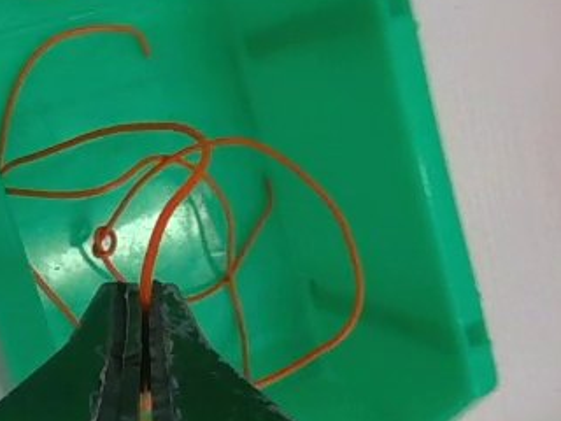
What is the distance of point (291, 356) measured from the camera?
28.4cm

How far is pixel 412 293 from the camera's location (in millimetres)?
235

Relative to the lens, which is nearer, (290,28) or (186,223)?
(290,28)

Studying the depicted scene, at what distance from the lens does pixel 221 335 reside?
0.894 ft

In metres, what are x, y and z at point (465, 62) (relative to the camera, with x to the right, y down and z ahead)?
(0.071, -0.058, 0.320)

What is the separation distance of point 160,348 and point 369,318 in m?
0.155

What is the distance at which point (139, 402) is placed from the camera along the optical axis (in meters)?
0.099

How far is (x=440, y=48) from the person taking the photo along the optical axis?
31.4 cm

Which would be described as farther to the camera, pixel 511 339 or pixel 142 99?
pixel 511 339

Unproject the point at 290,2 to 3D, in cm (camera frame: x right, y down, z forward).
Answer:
(0.2, -6.1, 23.3)

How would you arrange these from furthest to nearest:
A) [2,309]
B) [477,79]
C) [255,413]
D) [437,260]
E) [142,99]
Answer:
[477,79] > [142,99] > [437,260] > [2,309] > [255,413]

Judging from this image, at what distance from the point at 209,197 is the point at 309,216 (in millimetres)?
35

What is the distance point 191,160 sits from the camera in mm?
265

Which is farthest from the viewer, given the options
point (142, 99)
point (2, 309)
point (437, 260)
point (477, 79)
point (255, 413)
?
point (477, 79)

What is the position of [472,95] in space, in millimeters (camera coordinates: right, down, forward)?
(74, -45, 322)

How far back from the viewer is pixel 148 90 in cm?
25.7

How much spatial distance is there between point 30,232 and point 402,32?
0.415 feet

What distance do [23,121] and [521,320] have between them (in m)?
0.220

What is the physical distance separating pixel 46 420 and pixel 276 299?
0.203 meters

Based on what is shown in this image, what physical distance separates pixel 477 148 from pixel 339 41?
120 mm

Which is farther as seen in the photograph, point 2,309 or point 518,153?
point 518,153

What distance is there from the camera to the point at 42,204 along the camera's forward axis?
0.240 metres

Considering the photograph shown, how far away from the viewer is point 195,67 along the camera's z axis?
0.264 m
